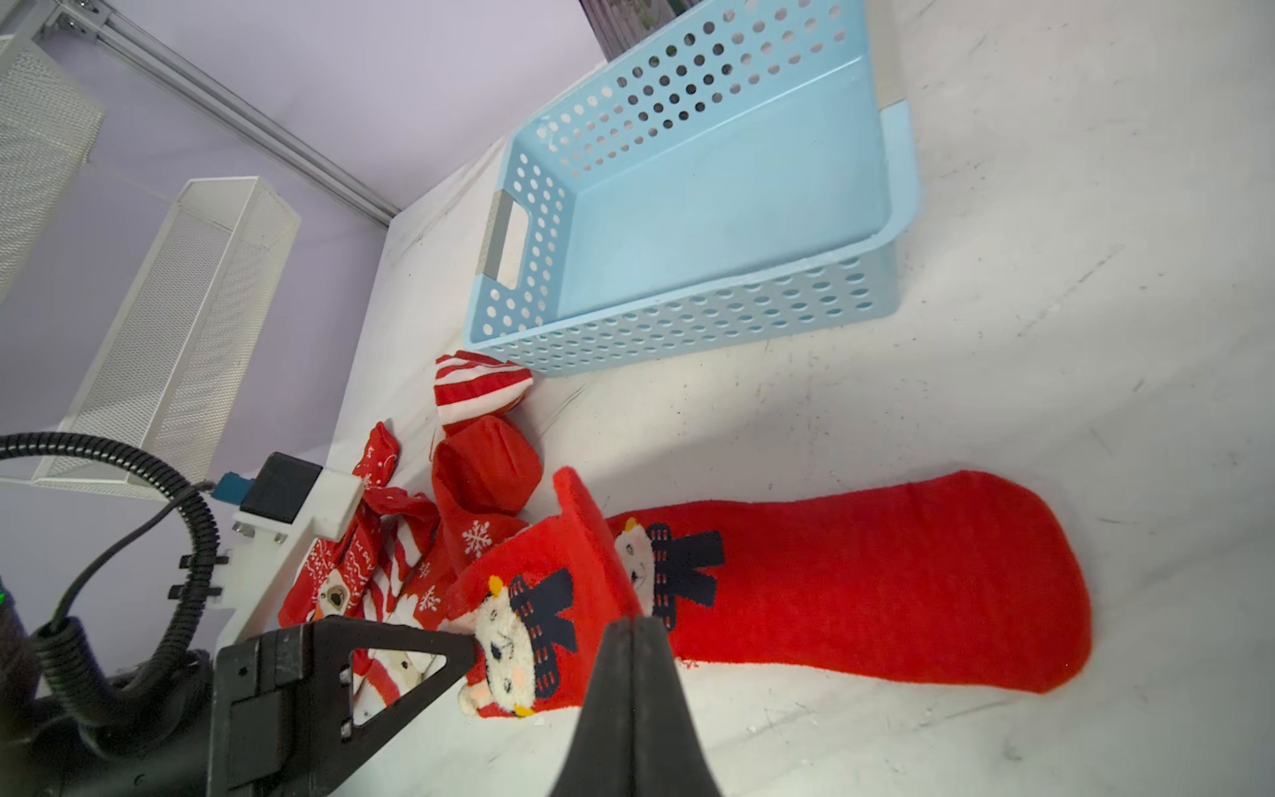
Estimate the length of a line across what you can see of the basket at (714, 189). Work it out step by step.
Physical size ≈ 22.1 cm
Edge pixels: (652, 36), (709, 347)
Apparent size = √((709 − 652)² + (347 − 36)²) = 316 px
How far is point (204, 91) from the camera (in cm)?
60.0
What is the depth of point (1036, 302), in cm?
21.6
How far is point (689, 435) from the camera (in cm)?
30.1
